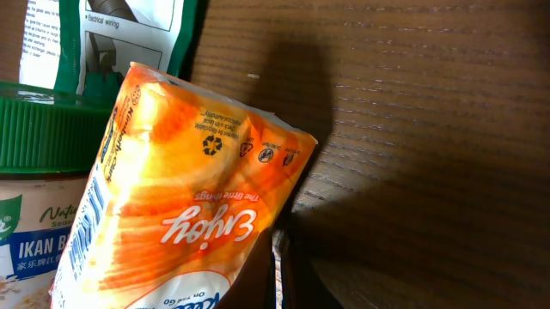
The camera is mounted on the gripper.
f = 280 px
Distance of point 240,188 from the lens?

About 75 mm.

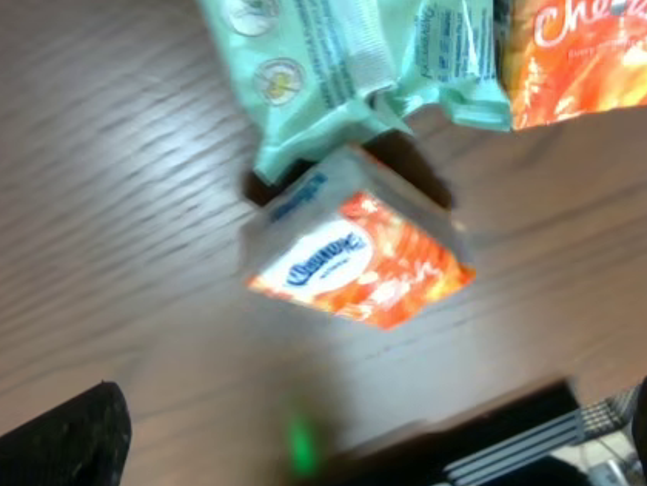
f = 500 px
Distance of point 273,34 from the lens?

About 123 mm.

